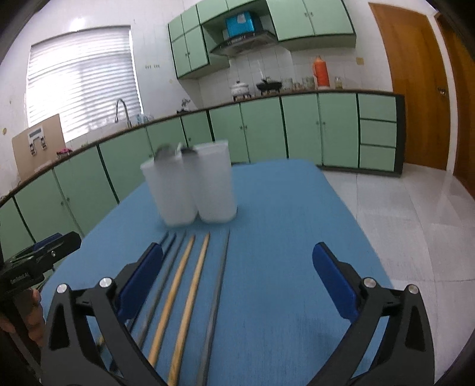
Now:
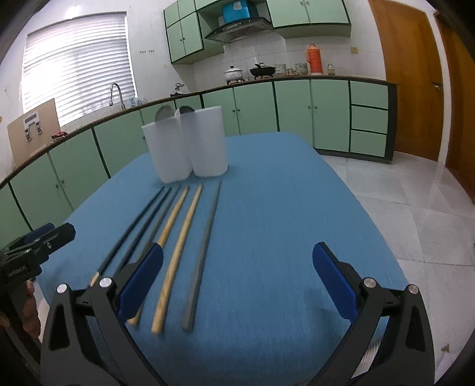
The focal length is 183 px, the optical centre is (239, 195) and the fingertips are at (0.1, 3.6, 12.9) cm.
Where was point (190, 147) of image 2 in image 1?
[194, 191]
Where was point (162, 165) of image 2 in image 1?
[165, 208]
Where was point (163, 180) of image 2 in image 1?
[167, 222]
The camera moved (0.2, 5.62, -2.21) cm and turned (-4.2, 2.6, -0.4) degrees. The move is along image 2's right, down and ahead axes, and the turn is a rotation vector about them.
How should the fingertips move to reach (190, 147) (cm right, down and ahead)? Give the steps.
Match in image 1: (194, 191)
Lens distortion: too large to triangulate
Depth by eye ≈ 30.7 cm
Right of the camera ≈ -8.6 cm
Down from the camera ≈ -8.5 cm
From the fingertips = (right, down, depth) - fingertips = (-8.6, -8.5, 30.7) - (0.1, 3.6, 12.9) = (-8.7, -12.1, 17.8) cm
Between the fingers? no
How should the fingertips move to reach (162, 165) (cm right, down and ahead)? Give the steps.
Match in image 1: (165, 208)
Lens distortion: too large to triangulate
Depth by eye ≈ 32.3 cm
Right of the camera ≈ -14.5 cm
Down from the camera ≈ -5.6 cm
From the fingertips = (right, down, depth) - fingertips = (-14.5, -5.6, 32.3) - (0.1, 3.6, 12.9) = (-14.6, -9.2, 19.4) cm
Between the fingers? no
